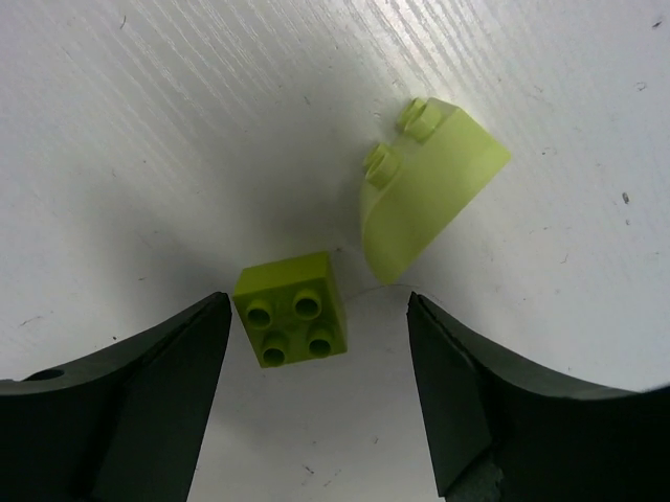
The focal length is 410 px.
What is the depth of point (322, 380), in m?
0.17
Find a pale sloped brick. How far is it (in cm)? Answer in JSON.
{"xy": [430, 188], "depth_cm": 10.3}
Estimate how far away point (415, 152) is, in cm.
10.2
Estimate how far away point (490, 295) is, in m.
0.15
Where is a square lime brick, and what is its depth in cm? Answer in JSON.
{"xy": [288, 309], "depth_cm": 13.3}
